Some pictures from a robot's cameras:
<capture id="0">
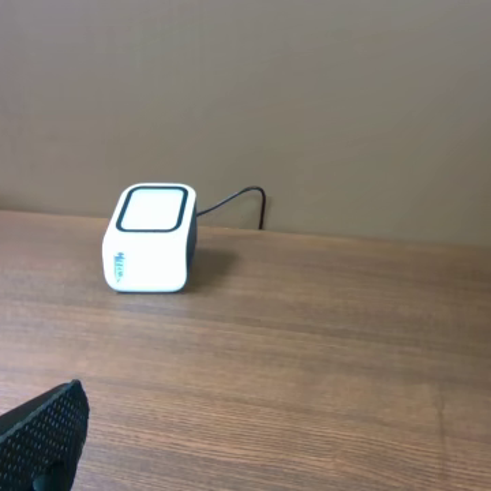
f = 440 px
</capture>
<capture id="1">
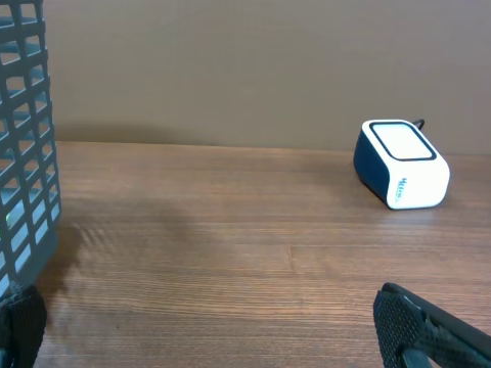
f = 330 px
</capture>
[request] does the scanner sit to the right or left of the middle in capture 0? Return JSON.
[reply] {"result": "left"}
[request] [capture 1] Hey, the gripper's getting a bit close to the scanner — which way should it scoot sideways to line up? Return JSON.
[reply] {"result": "right"}
